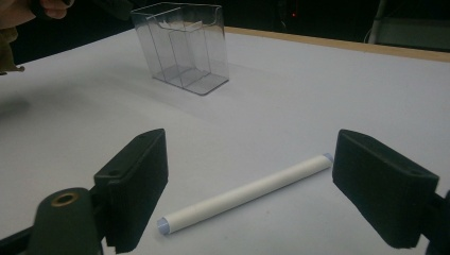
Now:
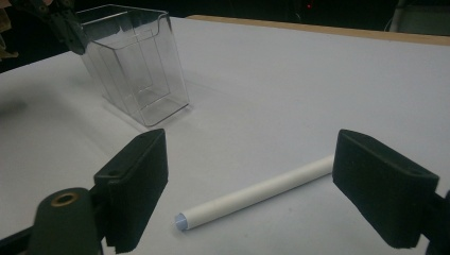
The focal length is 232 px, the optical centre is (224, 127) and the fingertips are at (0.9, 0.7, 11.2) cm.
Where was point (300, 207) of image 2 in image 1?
[280, 209]
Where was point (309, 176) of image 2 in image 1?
[291, 178]
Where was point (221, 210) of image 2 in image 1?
[202, 214]
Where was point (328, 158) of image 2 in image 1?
[314, 160]
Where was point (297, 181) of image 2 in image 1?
[282, 182]
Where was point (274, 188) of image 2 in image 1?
[256, 191]
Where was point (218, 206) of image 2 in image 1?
[199, 210]
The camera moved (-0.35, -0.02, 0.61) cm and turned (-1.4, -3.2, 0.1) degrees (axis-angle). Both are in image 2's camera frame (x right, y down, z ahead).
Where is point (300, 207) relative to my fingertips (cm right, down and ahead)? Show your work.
In image 1: (280, 209)
Lens distortion: small
Corrected for the turn = (280, 209) rotated by (1.4, 3.2, -0.1) degrees = (294, 204)
Parallax in x = 294 - 300 = -6 px, too small to triangulate
Estimated depth ≈ 15.9 cm
Right of the camera = (x - centre x) × depth / focal length = (300 - 224) × 15.9 / 232 = 5.2 cm
Down from the camera = (y - centre y) × depth / focal length = (207 - 127) × 15.9 / 232 = 5.5 cm
Offset = (right, down, depth) - fingertips = (5.2, 5.5, 15.9) - (0.9, 0.7, 11.2) = (4.3, 4.8, 4.7) cm
Between the fingers? no
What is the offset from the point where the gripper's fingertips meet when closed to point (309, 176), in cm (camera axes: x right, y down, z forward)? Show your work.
In image 1: (291, 178)
Lens distortion: small
Corrected for the turn = (291, 178) rotated by (1.4, 3.2, -0.1) degrees = (305, 173)
Parallax in x = 305 - 309 = -4 px, too small to triangulate
Estimated depth ≈ 16.9 cm
Right of the camera = (x - centre x) × depth / focal length = (309 - 224) × 16.9 / 232 = 6.2 cm
Down from the camera = (y - centre y) × depth / focal length = (176 - 127) × 16.9 / 232 = 3.6 cm
Offset = (right, down, depth) - fingertips = (6.2, 3.6, 16.9) - (0.9, 0.7, 11.2) = (5.3, 2.9, 5.7) cm
Between the fingers? no
